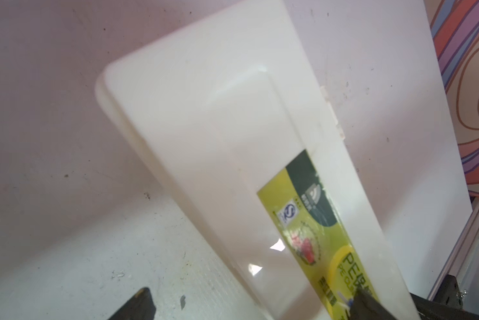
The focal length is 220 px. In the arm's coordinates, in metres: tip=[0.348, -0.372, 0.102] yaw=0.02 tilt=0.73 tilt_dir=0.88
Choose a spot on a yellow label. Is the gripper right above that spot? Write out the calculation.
Yellow label: at (303, 215)
Where the gripper would land: (194, 254)
Error right in the image ≈ 0.023 m
Error up in the image ≈ 0.035 m
Image right, in the arm's axes = (cos(yaw), sin(yaw)) = (cos(0.02), sin(0.02)) = (1.000, 0.020)
Image up, in the arm's axes = (-sin(yaw), cos(yaw)) = (-0.020, 1.000)
Move = error right · image right + error up · image up = 0.023 · (1.000, 0.020) + 0.035 · (-0.020, 1.000) = (0.022, 0.035) m
New position = tip + move = (0.348, -0.372) + (0.022, 0.035) = (0.370, -0.337) m
Length of the move = √(0.022² + 0.035²) = 0.041 m
Lined up (within 0.02 m)? 0.041 ≥ 0.02, so no
